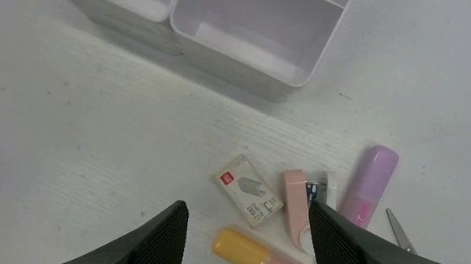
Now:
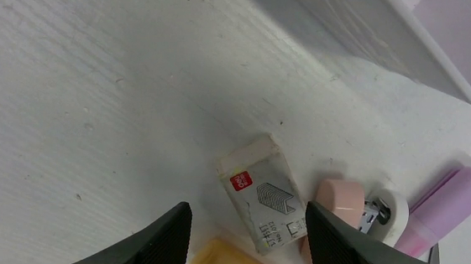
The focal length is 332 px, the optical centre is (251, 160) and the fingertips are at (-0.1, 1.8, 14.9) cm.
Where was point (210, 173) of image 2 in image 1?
[207, 177]
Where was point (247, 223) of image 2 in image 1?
[238, 206]
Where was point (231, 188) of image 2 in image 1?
[222, 183]
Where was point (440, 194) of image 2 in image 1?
[364, 168]
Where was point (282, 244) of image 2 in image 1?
[264, 217]
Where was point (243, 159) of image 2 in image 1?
[225, 165]
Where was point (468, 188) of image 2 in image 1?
[383, 160]
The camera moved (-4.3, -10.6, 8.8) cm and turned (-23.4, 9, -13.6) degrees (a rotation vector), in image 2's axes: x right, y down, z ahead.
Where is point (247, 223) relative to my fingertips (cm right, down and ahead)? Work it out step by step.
Match in image 1: (238, 206)
Lens distortion: small
Corrected for the turn = (238, 206) rotated by (23.4, -9, 13.6) degrees = (189, 57)
Disparity in y = 57 - 223 = -166 px
Pixels from centre = 57 - 160 = -103 px
Depth = (focal length * move down - pixels from centre * move ahead) / disparity = (332 * (-10.6) - (-103) * 8.8) / (-166) = (-3519.2 - (-906.4)) / (-166) = -2612.8 / (-166) = 15.7 cm
Right of the camera = (x - centre x) * depth / focal length = (247 - 251) * 15.7 / 332 = -0.2 cm
Down from the camera = (y - centre y) * depth / focal length = (223 - 160) * 15.7 / 332 = 3.0 cm
Offset = (right, down, depth) - fingertips = (-0.2, 3.0, 15.7) - (-0.1, 1.8, 14.9) = (-0.1, 1.2, 0.8) cm
If I closed now, would that point be between the fingertips? maybe
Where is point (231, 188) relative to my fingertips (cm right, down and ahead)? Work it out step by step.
Match in image 1: (222, 183)
Lens distortion: small
Corrected for the turn = (222, 183) rotated by (23.4, -9, 13.6) degrees = (177, 27)
Disparity in y = 27 - 188 = -161 px
Pixels from centre = 27 - 160 = -133 px
Depth = (focal length * move down - pixels from centre * move ahead) / disparity = (332 * (-10.6) - (-133) * 8.8) / (-161) = (-3519.2 - (-1170.4)) / (-161) = -2348.8 / (-161) = 14.6 cm
Right of the camera = (x - centre x) * depth / focal length = (231 - 251) * 14.6 / 332 = -0.9 cm
Down from the camera = (y - centre y) * depth / focal length = (188 - 160) * 14.6 / 332 = 1.2 cm
Offset = (right, down, depth) - fingertips = (-0.9, 1.2, 14.6) - (-0.1, 1.8, 14.9) = (-0.8, -0.6, -0.3) cm
If I closed now, would that point be between the fingertips? yes
